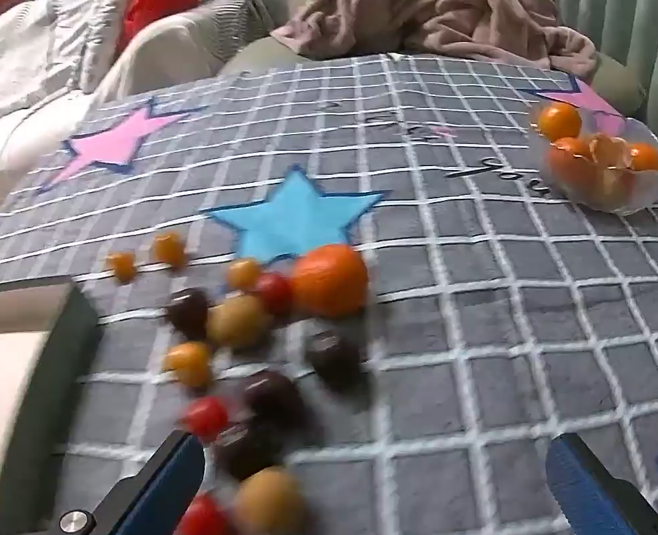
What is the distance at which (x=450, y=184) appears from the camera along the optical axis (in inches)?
11.42

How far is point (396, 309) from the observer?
0.21 metres

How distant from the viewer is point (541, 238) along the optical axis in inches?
9.48

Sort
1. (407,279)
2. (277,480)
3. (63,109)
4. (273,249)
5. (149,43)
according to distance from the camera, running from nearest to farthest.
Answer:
(277,480), (407,279), (273,249), (149,43), (63,109)

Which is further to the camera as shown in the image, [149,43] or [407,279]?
[149,43]

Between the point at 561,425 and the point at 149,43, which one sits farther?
the point at 149,43

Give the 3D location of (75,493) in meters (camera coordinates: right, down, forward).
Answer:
(-0.130, 0.104, 0.152)

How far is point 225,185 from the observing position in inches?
12.64

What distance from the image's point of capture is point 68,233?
0.31 m

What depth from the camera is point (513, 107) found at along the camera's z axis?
1.295ft

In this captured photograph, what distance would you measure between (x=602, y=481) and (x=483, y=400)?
103mm

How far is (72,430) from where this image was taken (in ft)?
0.58

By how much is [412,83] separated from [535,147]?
22.0cm

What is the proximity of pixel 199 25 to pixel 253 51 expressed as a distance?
16.7 centimetres

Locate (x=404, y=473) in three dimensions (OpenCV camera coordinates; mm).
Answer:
(30, 83, 150)

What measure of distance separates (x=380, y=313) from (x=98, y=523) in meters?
0.17

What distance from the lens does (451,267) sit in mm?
229

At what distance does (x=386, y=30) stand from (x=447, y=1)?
0.15 meters

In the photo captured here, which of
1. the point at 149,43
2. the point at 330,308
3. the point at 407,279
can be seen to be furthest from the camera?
the point at 149,43

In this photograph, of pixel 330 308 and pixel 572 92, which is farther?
pixel 572 92

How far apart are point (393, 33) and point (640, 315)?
2.831 ft

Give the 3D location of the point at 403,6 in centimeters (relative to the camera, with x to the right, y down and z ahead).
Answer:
(14.9, -59.9, 79.0)

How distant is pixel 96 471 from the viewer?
0.16m
